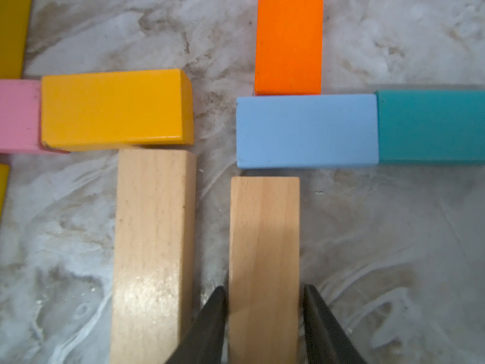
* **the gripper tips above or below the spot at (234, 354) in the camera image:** above
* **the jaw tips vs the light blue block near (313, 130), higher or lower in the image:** lower
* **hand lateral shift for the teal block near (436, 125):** right: 7.2 cm
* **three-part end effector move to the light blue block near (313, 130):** right: 1.9 cm; up: 6.7 cm; forward: 2.3 cm
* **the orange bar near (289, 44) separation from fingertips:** 10.6 cm
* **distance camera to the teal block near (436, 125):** 8.6 cm
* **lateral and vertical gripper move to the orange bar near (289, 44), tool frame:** right: 0.9 cm; up: 9.7 cm
